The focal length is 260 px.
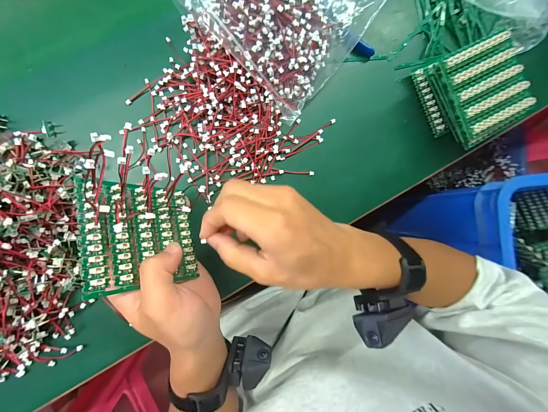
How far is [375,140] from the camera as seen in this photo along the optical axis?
0.312 meters

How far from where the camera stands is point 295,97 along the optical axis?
0.274 metres

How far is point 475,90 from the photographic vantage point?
0.266 m

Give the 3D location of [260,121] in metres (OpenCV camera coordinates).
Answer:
(-0.015, -0.090, 0.272)

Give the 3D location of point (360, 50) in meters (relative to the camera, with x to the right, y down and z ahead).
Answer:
(0.097, -0.174, 0.291)

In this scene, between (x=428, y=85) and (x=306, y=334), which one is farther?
(x=306, y=334)

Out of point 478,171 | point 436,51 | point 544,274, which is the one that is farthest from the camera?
point 478,171

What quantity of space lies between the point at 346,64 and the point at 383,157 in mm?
118

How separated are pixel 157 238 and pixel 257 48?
193 mm

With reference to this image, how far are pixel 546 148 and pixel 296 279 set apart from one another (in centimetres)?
130.9

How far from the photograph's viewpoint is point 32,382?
0.837 ft

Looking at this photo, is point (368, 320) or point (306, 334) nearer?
point (368, 320)

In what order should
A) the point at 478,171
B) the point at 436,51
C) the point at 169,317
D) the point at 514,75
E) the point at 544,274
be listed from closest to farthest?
the point at 169,317 → the point at 514,75 → the point at 436,51 → the point at 544,274 → the point at 478,171

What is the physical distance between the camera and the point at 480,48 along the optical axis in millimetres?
264

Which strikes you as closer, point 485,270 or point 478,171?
point 485,270

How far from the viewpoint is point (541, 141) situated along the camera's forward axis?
0.987m

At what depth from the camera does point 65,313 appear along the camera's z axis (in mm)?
244

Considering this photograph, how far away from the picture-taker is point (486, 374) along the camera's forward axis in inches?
8.65

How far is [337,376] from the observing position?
265 millimetres

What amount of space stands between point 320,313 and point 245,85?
310 mm

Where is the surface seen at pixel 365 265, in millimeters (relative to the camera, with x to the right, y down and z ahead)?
(74, 48, 211)

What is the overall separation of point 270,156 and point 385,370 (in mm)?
271

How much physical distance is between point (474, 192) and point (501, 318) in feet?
0.827
